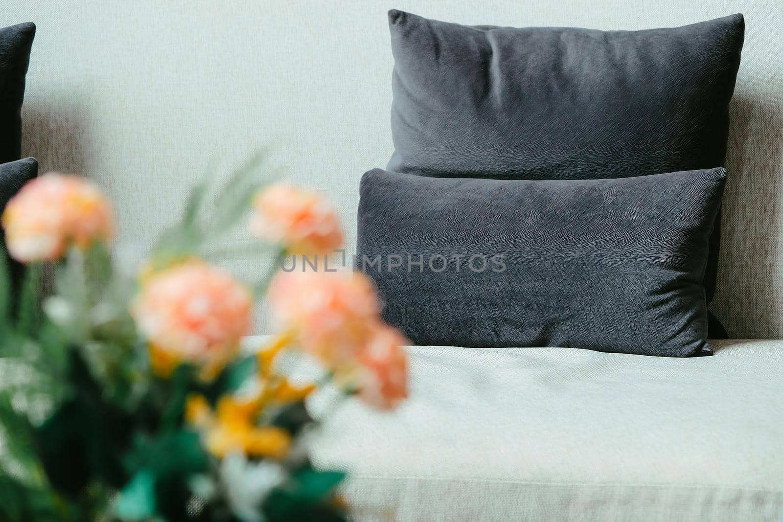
the gray lumbar pillow at pixel (542, 259) z distance from camera (cm) = 140.4
estimated depth of the yellow flower at pixel (237, 428) (cm) = 54.9
approx. length of the gray lumbar pillow at pixel (542, 259) (cm) = 47.6
